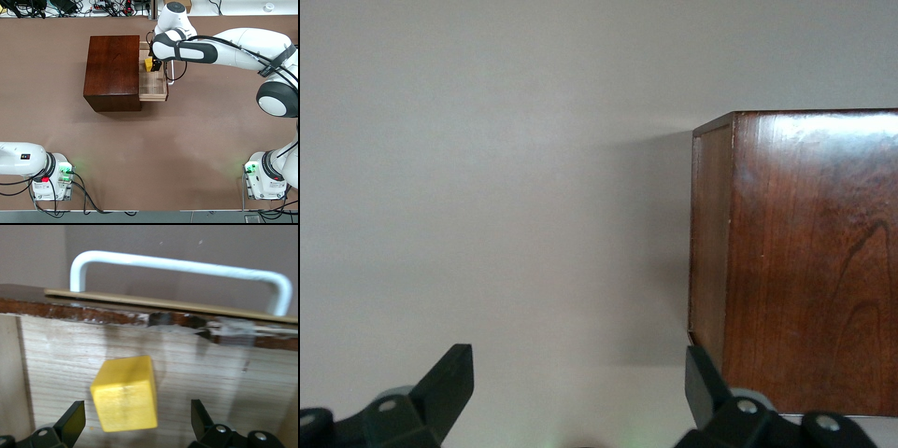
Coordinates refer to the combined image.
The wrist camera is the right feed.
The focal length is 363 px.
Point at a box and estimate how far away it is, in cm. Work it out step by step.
Position in the image: (804, 261)
Opposite edges: (792, 111), (792, 412)
Span in the image = 412 - 111 = 301 px
Real span ≈ 33.8 cm
Depth = focal length * real span / span in the image = 363 * 33.8 / 301 = 40.8 cm
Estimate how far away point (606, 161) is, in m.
0.593
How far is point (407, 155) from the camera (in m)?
0.609
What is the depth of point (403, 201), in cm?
62.3
